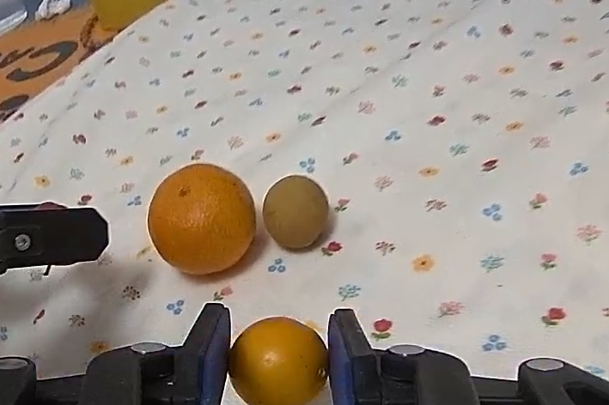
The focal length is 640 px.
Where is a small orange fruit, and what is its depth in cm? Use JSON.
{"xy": [200, 218], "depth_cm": 22.9}
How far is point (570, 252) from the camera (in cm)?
20.5
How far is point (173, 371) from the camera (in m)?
0.104
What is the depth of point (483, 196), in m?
0.237
